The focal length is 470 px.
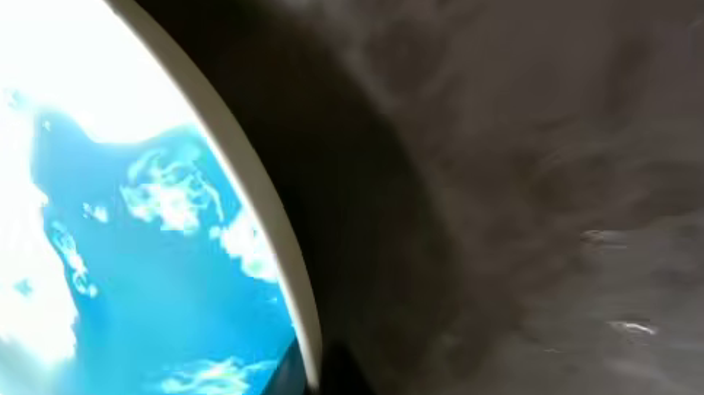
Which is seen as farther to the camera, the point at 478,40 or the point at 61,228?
the point at 61,228

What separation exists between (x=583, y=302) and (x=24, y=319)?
14.4 centimetres

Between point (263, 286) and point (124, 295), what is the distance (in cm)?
4.1

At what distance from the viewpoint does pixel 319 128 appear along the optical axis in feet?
0.302

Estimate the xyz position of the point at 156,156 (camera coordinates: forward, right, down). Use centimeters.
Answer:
(9.3, -4.0, -0.8)

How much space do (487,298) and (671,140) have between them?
0.138ft

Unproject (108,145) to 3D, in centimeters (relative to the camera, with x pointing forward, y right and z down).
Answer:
(9.6, -5.2, -1.1)

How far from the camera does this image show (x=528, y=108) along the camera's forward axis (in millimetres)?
81

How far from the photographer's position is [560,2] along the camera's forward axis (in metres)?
0.074

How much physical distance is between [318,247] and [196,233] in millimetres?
26

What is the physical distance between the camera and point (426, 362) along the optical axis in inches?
4.20

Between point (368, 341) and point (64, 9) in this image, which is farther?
point (368, 341)

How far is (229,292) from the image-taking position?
0.324ft

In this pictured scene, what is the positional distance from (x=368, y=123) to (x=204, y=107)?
0.030 m

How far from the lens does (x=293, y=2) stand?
0.084 metres

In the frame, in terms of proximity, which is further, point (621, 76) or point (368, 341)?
point (368, 341)

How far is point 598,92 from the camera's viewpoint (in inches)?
3.06

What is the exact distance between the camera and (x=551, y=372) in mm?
99

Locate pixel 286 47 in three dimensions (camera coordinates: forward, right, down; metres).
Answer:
(0.088, -0.012, -0.028)

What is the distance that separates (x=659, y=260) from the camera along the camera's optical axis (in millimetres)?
85

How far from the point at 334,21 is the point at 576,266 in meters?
0.063
